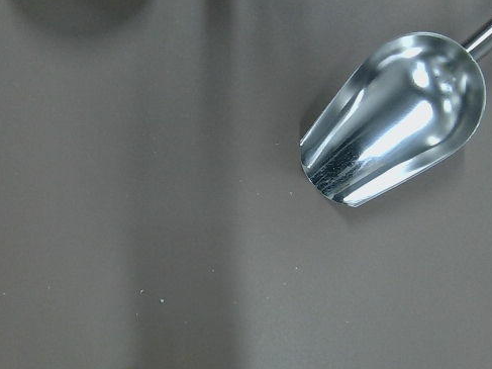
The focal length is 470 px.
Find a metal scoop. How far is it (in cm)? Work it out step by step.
Pixel: (397, 120)
Edges: (422, 33), (476, 127)
Apparent span = √((476 − 422)² + (127 − 33)²) = 108 px
Actual span ≈ 8.1 cm
Distance = focal length × actual span / apparent span = 470 × 8.1 / 108 = 35.2 cm
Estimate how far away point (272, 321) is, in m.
0.397
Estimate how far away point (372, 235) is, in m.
0.391
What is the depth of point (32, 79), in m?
0.409
